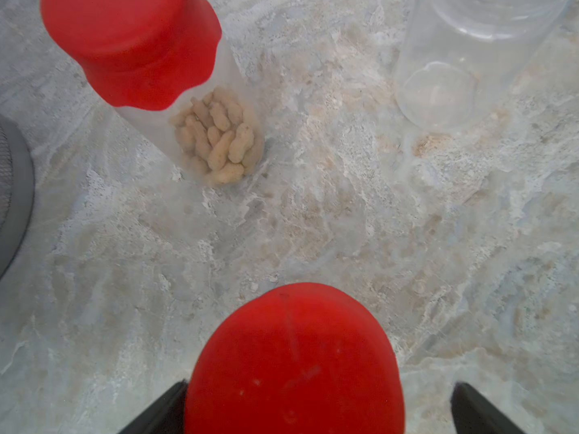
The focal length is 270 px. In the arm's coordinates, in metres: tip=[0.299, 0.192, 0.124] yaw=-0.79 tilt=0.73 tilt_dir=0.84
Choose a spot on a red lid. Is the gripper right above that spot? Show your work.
Red lid: pixel (144, 44)
Spot straight below the gripper: (327, 397)
Error right in the image ≈ -0.076 m
Error up in the image ≈ 0.129 m
Image right, in the arm's axes = (cos(yaw), sin(yaw)) = (cos(-0.79), sin(-0.79)) = (0.704, -0.710)
Image up, in the arm's axes = (-sin(yaw), cos(yaw)) = (0.710, 0.704)
Move = error right × image right + error up × image up = -0.076 × (0.704, -0.710) + 0.129 × (0.710, 0.704) = (0.038, 0.145) m
Target = tip + move = (0.299, 0.192) + (0.038, 0.145) = (0.337, 0.337) m
Length of the move = √(0.038² + 0.145²) = 0.150 m
Lined up (within 0.02 m)? 0.150 ≥ 0.02, so no
